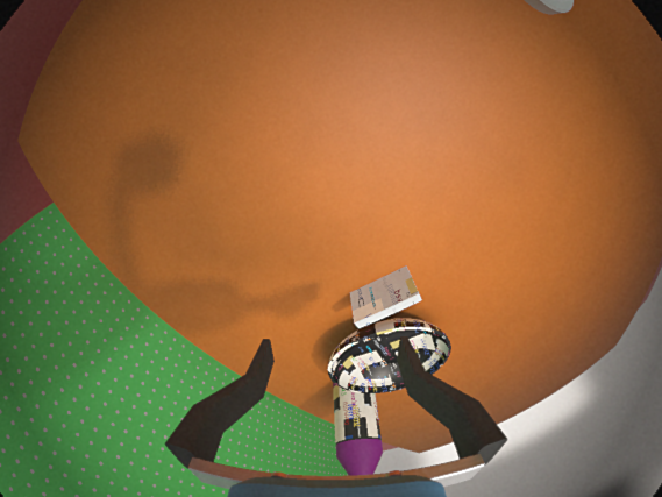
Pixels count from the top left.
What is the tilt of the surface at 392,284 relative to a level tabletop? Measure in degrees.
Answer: 90 degrees
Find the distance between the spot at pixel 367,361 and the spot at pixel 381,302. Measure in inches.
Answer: 5.5 inches
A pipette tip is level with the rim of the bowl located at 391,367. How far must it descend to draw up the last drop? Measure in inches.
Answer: 1.2 inches
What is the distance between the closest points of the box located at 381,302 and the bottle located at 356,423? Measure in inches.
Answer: 6.1 inches
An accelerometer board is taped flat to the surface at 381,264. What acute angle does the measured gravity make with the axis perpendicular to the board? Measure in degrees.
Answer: 0 degrees
